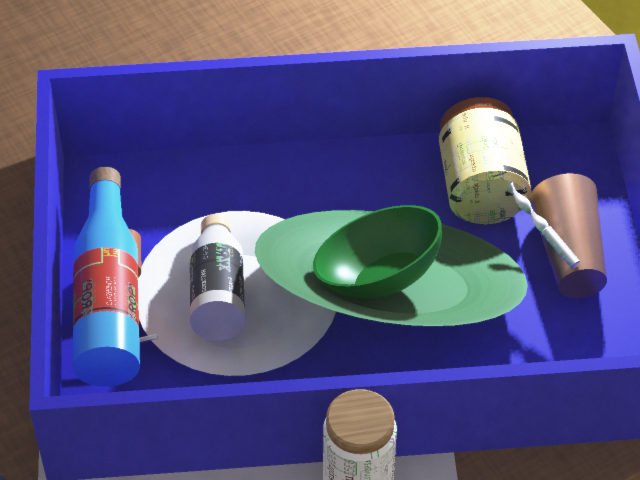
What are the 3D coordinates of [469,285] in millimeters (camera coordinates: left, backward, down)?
(-142, -1653, 43)

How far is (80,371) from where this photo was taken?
155.8 centimetres

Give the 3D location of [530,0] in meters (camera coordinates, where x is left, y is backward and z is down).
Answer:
(-0.237, -1.957, -0.270)

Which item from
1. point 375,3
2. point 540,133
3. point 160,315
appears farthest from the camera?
point 375,3

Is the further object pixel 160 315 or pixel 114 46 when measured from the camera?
pixel 114 46

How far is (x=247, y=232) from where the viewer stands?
5.674 ft

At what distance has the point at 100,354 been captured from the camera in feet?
5.057

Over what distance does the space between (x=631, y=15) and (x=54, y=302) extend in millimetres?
1495

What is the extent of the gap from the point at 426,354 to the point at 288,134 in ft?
0.989

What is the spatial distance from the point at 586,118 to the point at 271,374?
1.497 feet

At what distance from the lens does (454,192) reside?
170.8 cm

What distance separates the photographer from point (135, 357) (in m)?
1.549

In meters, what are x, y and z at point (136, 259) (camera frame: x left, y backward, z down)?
(0.172, -1.630, 0.018)

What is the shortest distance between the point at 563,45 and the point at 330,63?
0.235 meters

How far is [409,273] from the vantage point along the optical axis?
1.547m

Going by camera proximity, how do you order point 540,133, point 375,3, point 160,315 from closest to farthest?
point 160,315
point 540,133
point 375,3

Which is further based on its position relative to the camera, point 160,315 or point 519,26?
point 519,26

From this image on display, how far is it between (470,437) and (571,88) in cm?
41.9

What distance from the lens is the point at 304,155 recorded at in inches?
71.23

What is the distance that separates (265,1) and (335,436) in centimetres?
67.0

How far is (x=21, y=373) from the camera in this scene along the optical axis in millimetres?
1646

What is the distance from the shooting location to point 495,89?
1.784 metres

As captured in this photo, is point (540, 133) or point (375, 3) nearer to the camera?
point (540, 133)
